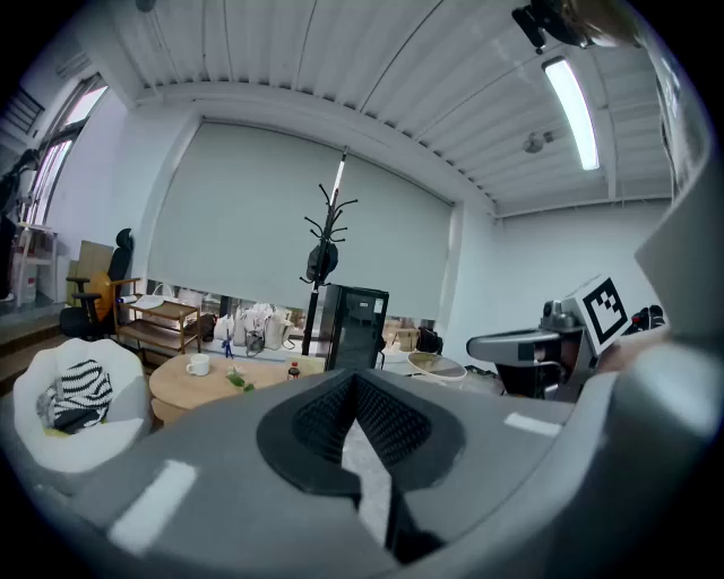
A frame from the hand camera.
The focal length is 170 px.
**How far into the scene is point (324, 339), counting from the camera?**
Its depth is about 1306 millimeters.

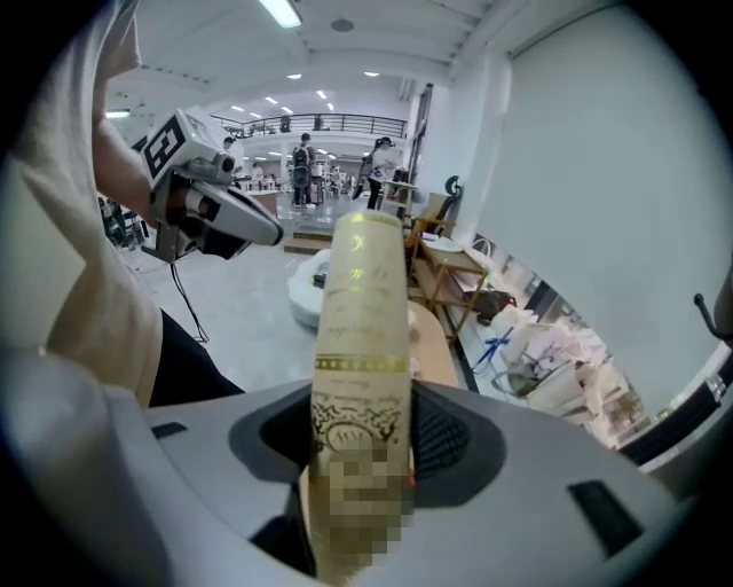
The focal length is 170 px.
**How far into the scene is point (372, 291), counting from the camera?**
Its depth is about 94 millimeters.

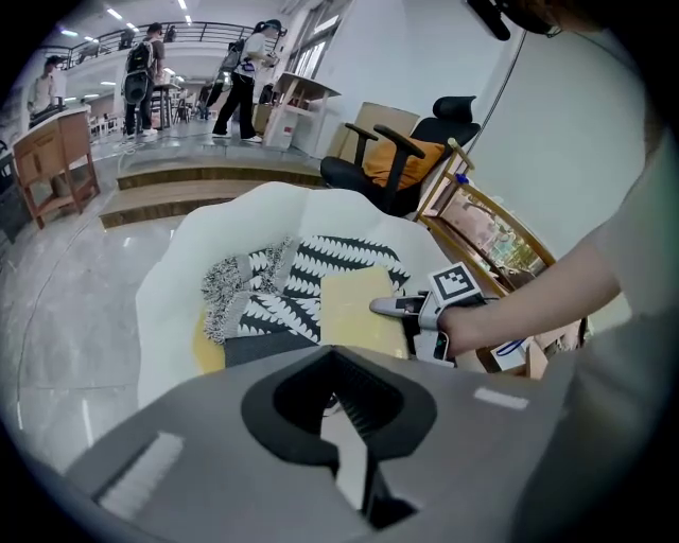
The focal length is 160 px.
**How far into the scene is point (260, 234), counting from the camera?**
Its depth is about 404 millimeters.

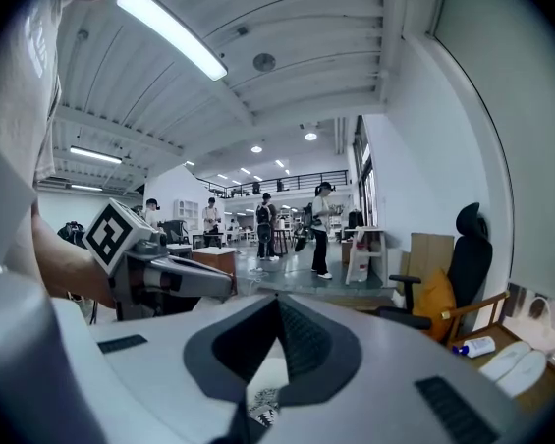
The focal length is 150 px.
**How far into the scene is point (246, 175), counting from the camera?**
Its depth is about 5381 millimeters.

